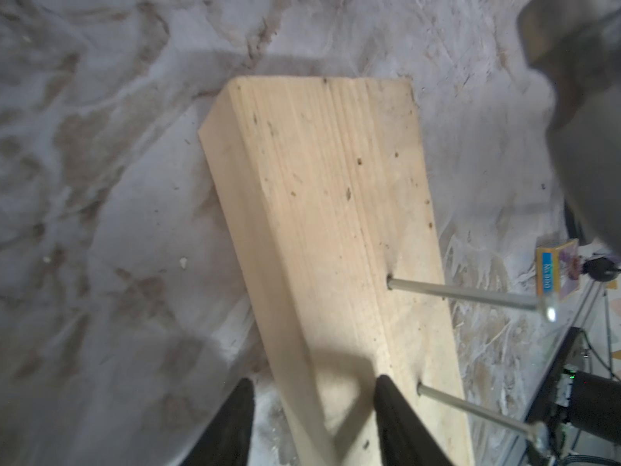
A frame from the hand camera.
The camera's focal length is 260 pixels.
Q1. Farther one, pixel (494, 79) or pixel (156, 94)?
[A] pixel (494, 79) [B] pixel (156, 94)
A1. [A] pixel (494, 79)

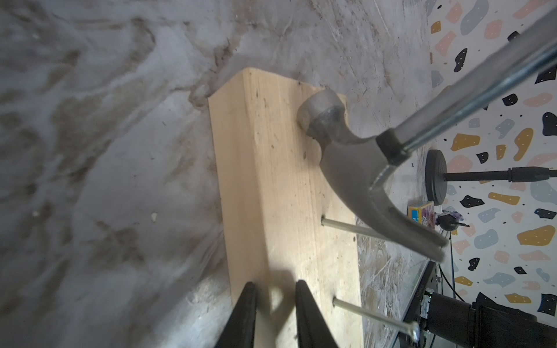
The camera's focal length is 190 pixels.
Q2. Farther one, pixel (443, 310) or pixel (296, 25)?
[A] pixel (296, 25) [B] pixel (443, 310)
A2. [B] pixel (443, 310)

